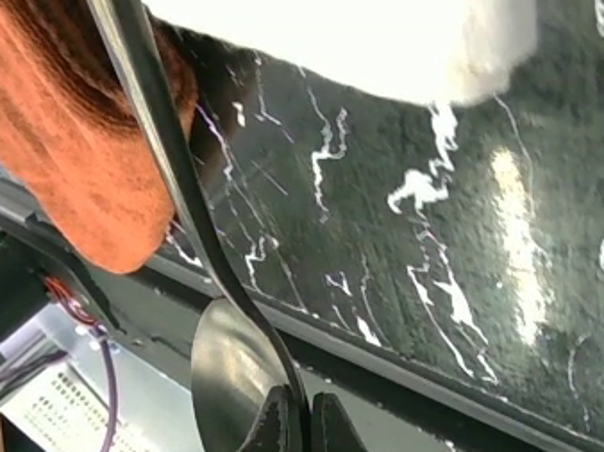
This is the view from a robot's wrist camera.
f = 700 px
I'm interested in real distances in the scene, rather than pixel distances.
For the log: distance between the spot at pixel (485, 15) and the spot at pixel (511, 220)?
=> 7.5 cm
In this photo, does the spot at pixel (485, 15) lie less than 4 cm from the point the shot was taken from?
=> no
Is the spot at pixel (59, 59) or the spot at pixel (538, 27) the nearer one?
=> the spot at pixel (538, 27)
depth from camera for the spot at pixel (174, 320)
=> 40.3 cm
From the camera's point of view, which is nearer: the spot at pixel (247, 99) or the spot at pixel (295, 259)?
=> the spot at pixel (247, 99)
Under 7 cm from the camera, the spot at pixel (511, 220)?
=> no
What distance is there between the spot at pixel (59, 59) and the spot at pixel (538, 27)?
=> 12.6 cm
